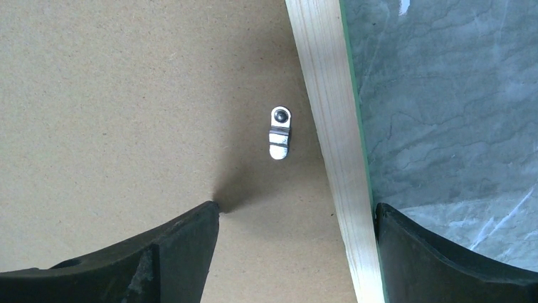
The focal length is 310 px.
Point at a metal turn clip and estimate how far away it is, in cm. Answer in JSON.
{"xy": [281, 132], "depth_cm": 13.3}
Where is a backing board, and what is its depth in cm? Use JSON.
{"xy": [129, 107], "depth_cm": 13.6}
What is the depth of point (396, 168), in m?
0.139
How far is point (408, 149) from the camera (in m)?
0.133
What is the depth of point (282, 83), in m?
0.122
